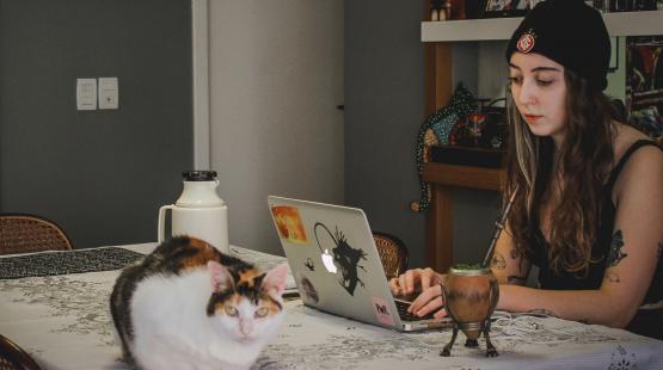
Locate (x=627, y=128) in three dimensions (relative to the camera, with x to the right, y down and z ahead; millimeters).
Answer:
(606, -117, 2361)

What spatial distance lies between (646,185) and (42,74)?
2.88 m

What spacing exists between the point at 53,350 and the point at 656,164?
1208 millimetres

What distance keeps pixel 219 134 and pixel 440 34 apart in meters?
1.27

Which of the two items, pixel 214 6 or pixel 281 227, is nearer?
pixel 281 227

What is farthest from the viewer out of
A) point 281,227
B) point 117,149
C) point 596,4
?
point 117,149

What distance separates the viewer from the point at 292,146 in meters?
5.40

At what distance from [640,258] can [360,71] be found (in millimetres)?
2803

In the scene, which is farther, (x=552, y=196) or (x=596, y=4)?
(x=596, y=4)

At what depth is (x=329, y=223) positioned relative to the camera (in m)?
2.05

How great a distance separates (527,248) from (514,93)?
36 cm

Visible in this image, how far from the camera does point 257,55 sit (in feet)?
17.3

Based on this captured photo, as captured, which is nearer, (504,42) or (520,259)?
(520,259)

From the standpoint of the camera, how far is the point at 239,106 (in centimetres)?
521

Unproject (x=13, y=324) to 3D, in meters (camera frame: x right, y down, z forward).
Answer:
(-0.61, 0.27, 2.18)

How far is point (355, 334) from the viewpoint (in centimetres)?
205

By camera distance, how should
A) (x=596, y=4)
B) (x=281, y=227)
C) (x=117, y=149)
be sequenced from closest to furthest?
(x=281, y=227) < (x=596, y=4) < (x=117, y=149)

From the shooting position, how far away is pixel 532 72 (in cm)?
230

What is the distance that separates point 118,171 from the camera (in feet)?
15.4

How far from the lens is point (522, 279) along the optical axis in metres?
2.57

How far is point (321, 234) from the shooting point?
209 centimetres

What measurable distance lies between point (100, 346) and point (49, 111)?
2.70 metres

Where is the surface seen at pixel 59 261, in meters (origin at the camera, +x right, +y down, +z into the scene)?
(-0.71, 0.20, 2.94)
